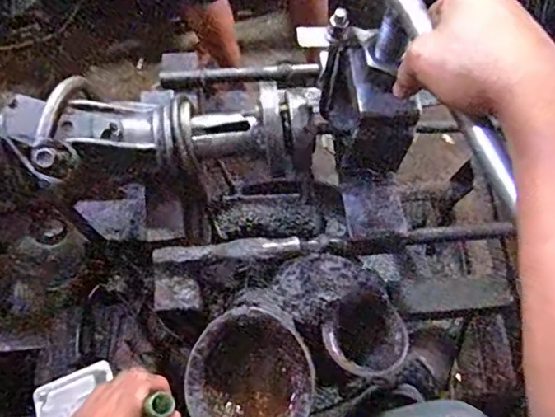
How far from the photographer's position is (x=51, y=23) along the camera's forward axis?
156.1cm

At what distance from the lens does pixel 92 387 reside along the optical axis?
484mm

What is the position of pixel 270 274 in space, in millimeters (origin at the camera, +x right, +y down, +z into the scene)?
(-6, 63, 494)

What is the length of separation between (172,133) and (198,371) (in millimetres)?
215

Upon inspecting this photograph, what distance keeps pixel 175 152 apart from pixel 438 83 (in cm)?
25.9

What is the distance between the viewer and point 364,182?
19.16 inches

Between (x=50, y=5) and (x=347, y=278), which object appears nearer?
(x=347, y=278)

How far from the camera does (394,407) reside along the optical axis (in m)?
0.73

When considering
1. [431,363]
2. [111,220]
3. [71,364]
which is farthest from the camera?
[431,363]

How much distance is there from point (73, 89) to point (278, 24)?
118.1 cm

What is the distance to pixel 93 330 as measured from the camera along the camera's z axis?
55.2cm

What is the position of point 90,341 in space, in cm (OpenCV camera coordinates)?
(-19.3, 13.8, 54.8)

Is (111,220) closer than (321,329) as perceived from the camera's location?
No

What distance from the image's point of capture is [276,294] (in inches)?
19.21

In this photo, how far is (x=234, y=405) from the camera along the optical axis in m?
0.49

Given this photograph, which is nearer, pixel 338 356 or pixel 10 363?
pixel 338 356

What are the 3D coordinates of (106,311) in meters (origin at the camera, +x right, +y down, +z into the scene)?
(-0.179, 0.109, 0.557)

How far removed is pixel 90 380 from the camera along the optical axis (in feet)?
1.60

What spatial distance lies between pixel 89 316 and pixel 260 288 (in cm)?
19.5

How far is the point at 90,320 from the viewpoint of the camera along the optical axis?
0.55 metres

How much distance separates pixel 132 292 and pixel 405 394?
43.4 centimetres

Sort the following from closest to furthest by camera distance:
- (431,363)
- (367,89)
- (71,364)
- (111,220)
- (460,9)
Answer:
(460,9) < (367,89) < (71,364) < (111,220) < (431,363)
